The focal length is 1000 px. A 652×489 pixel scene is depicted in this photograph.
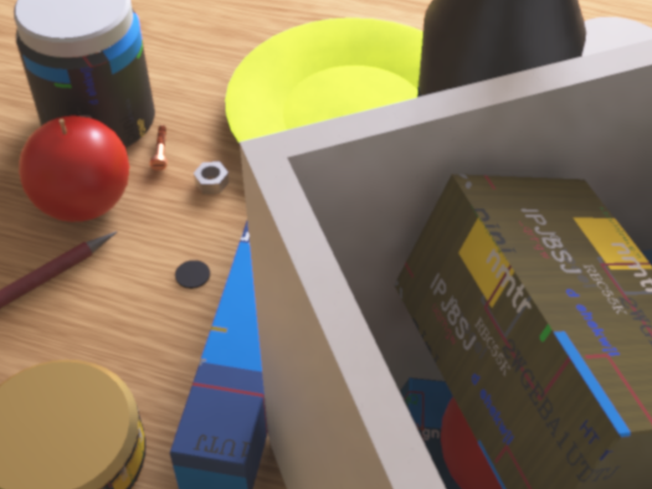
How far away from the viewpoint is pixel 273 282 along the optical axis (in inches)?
14.98

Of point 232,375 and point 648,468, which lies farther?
point 232,375

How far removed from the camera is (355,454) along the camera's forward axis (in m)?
0.317

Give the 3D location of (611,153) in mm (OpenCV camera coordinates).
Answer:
(123, -39, 431)

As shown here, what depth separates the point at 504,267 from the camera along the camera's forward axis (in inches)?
14.03

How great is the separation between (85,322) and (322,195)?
0.833 ft

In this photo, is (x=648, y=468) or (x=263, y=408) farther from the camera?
(x=263, y=408)

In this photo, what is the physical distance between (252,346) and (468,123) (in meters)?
0.197

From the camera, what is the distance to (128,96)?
0.647 m

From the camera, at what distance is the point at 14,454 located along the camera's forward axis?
0.493m

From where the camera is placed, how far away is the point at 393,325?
47.1cm

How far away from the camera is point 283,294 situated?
0.366 m

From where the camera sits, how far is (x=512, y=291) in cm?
35.3

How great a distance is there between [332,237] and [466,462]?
107 millimetres

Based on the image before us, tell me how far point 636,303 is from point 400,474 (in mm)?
130

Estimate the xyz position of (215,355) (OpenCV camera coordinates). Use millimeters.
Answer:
(-58, 58, 523)
